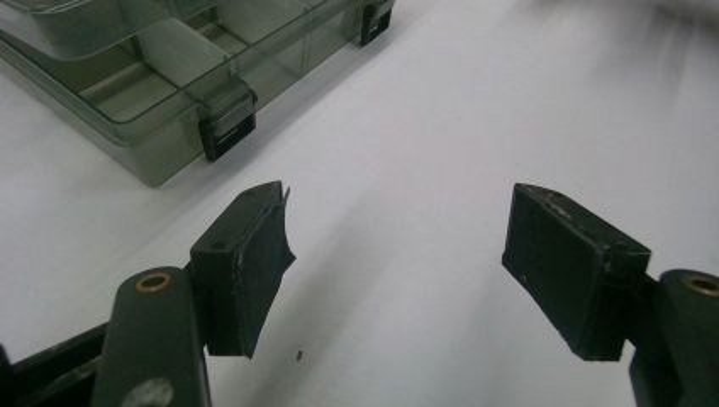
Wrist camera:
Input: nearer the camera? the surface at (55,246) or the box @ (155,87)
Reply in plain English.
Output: Measured from the camera, the closer of the surface at (55,246) and the box @ (155,87) is the surface at (55,246).
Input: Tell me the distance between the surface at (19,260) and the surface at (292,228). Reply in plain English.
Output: The distance from the surface at (19,260) to the surface at (292,228) is 0.095 meters.
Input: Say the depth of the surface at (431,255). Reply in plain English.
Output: The scene depth at the surface at (431,255) is 0.162 meters.
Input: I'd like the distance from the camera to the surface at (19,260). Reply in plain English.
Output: Seen from the camera, the surface at (19,260) lies at a depth of 0.128 meters.
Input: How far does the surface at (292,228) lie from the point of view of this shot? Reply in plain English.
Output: As far as I can tell, the surface at (292,228) is 0.155 meters from the camera.
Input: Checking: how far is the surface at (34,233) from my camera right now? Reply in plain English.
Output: The distance between the lens and the surface at (34,233) is 0.134 meters.
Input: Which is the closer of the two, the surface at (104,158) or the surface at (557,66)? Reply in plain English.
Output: Comparing how far the surface at (104,158) and the surface at (557,66) are from the camera, the nearer is the surface at (104,158).
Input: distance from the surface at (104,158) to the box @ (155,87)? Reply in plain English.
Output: Between the surface at (104,158) and the box @ (155,87), the distance is 0.045 meters.
